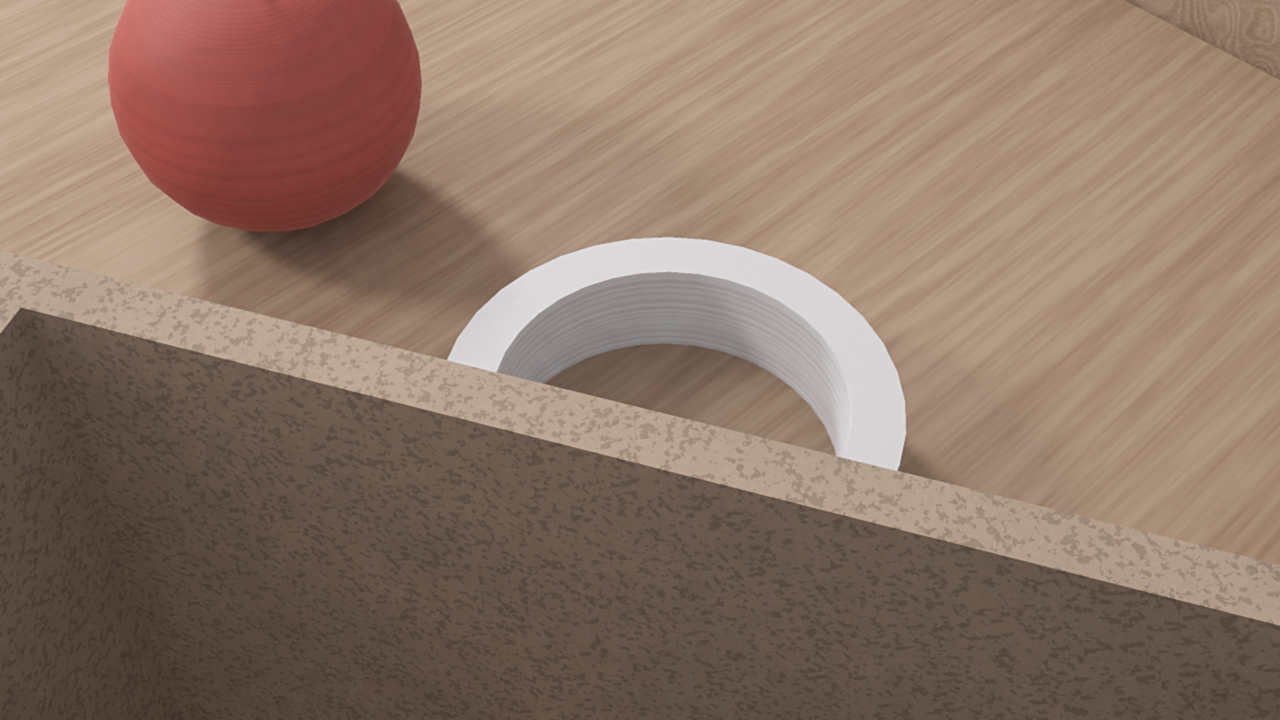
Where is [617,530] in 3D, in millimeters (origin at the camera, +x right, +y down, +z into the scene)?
(-3, 23, 213)

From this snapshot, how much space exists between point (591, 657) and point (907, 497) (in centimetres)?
6.4

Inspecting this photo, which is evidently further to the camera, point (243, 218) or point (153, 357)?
point (243, 218)

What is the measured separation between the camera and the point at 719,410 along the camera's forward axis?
0.365 m

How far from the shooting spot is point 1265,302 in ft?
1.281

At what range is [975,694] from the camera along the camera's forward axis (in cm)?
21.6

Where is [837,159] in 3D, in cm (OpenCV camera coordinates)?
(5.3, -5.3, 42.4)

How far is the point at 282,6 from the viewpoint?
14.00 inches

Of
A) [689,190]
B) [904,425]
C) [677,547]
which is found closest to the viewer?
[677,547]

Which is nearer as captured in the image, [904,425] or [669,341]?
[904,425]

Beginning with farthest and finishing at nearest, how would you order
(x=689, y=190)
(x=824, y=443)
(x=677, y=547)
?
(x=689, y=190)
(x=824, y=443)
(x=677, y=547)

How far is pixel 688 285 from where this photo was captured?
363 millimetres

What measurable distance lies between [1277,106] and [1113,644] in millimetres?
290

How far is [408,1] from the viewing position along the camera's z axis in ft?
1.535

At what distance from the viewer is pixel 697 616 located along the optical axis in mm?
223

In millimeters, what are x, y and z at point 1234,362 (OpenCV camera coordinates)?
(141, 1, 377)

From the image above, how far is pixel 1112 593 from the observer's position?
192 millimetres

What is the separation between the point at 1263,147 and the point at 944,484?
274 millimetres

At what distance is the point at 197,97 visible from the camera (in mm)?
353

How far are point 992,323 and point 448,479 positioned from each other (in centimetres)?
20.3

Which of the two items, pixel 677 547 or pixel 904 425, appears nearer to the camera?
pixel 677 547

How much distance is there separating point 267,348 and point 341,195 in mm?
168
